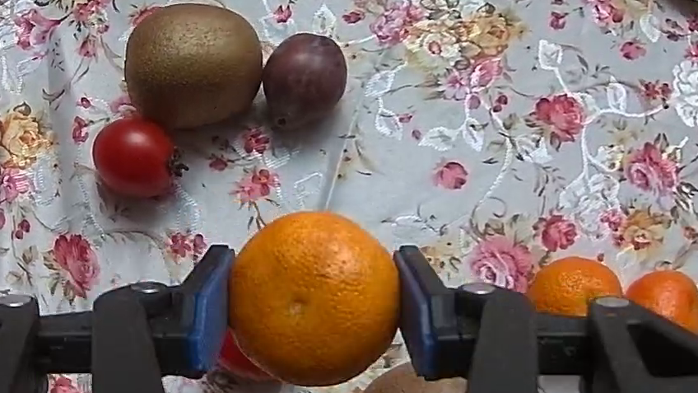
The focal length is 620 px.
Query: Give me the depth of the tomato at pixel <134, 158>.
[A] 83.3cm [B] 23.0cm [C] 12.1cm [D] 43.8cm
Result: B
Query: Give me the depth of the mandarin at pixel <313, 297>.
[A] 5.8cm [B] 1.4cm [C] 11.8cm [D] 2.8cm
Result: C
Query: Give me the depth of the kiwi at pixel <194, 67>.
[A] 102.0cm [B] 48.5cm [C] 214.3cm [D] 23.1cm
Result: D
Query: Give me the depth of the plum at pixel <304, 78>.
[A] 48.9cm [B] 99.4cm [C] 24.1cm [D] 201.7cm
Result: C
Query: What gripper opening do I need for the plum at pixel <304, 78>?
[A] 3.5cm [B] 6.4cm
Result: A
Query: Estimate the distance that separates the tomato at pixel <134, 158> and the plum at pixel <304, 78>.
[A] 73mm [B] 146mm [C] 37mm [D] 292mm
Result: A
